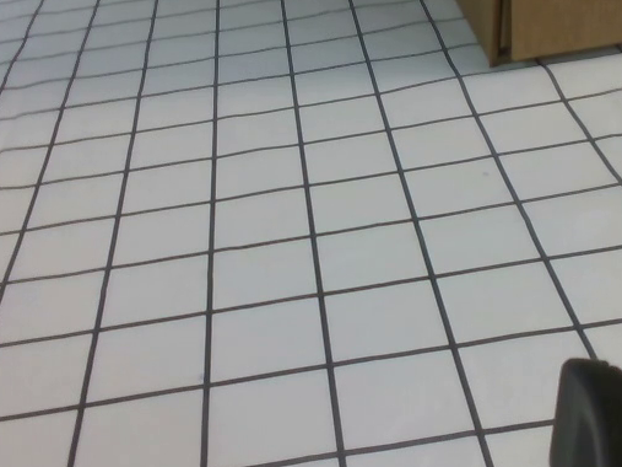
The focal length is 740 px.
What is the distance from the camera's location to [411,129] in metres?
0.397

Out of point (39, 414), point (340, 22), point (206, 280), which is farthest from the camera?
point (340, 22)

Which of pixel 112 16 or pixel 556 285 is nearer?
pixel 556 285

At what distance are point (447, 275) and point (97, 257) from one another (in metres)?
0.162

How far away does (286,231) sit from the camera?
1.139 ft

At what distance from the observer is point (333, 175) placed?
0.376 metres

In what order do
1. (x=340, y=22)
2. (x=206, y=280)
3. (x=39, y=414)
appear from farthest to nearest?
(x=340, y=22)
(x=206, y=280)
(x=39, y=414)

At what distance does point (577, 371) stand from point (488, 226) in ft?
0.751

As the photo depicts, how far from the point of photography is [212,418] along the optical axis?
0.272 metres

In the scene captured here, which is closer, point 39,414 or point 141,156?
point 39,414

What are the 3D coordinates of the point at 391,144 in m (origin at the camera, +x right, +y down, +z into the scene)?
(0.042, -0.047, 0.390)

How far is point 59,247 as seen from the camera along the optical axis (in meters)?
0.361

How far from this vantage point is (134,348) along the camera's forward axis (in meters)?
0.304

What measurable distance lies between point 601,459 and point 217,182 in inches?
12.45

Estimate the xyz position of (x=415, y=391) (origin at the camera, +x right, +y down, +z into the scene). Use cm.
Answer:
(3.8, 5.8, 26.9)

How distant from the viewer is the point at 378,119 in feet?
1.342

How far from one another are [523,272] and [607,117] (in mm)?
123

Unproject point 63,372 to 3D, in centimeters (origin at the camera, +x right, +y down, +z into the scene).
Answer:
(-9.9, 5.6, 29.9)

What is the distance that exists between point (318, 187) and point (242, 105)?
9.8cm

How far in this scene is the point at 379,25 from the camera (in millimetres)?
496

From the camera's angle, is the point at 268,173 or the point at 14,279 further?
the point at 268,173

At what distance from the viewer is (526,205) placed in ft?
1.110

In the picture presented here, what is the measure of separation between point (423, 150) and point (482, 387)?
15.2cm
